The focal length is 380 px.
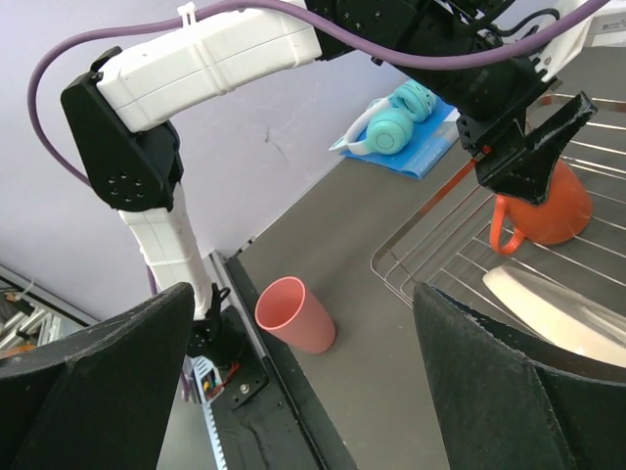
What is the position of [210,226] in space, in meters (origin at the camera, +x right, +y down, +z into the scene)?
(-0.228, -0.026, 0.855)

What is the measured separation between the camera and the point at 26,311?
3.976 feet

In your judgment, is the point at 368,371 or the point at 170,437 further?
the point at 170,437

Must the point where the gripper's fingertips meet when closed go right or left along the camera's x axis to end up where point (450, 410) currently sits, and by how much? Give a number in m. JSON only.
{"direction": "right", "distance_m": 0.044}

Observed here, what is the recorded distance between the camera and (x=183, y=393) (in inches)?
25.16

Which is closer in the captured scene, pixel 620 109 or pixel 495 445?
pixel 495 445

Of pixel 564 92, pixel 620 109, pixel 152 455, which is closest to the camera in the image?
pixel 152 455

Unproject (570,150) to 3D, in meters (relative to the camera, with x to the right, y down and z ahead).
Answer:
(0.358, -0.122, 0.527)

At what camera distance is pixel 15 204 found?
0.675 m

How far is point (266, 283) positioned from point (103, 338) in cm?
62.4

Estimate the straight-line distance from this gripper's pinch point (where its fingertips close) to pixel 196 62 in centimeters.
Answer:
23.5

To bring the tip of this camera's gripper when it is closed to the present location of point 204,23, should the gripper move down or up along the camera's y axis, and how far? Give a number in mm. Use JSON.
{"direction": "up", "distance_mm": 183}

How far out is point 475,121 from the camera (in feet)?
1.162

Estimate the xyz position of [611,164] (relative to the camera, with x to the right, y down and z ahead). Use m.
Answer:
(0.378, -0.093, 0.480)

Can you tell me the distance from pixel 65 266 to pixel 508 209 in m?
0.789

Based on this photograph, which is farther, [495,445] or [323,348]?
[323,348]

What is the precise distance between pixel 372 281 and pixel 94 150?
0.397m

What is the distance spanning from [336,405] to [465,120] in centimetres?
36.4

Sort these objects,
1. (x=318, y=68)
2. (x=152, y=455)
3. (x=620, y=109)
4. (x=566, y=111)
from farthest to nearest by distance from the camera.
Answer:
1. (x=318, y=68)
2. (x=620, y=109)
3. (x=566, y=111)
4. (x=152, y=455)

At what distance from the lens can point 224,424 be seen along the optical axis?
1.805ft

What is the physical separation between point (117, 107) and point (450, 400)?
327 mm

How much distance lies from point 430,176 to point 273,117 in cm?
35.9

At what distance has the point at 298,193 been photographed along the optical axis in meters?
0.914

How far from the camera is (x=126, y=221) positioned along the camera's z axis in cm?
40.5

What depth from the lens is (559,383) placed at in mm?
63

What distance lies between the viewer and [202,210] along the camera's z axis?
0.832 metres

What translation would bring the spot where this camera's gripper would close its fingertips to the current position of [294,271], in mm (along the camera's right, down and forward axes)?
(-28, 39, 536)
